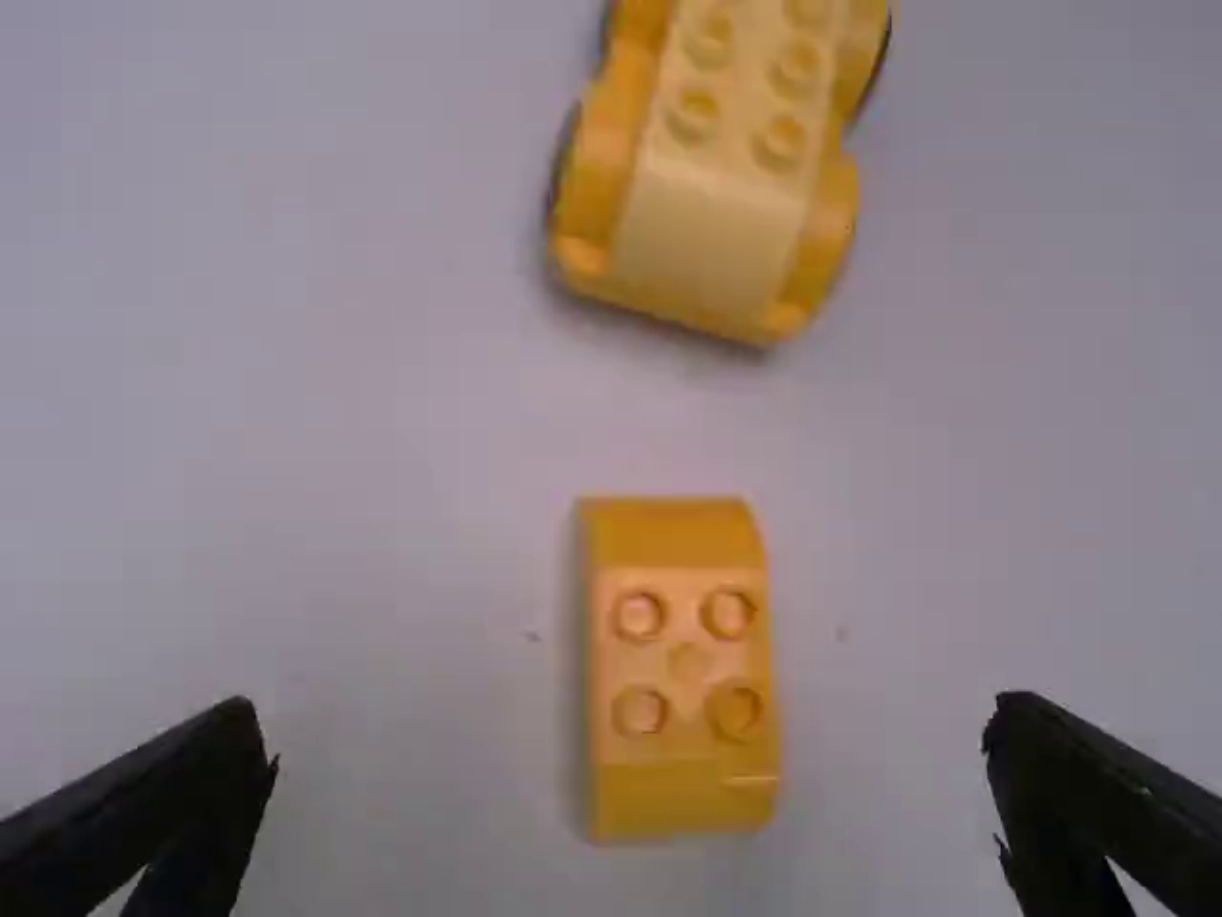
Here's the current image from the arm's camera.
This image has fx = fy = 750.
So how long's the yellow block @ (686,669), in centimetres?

It comes to about 5.9 centimetres.

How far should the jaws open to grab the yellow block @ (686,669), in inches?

Around 1.3 inches, I'd say.

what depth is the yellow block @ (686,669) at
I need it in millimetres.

128 millimetres from the camera.

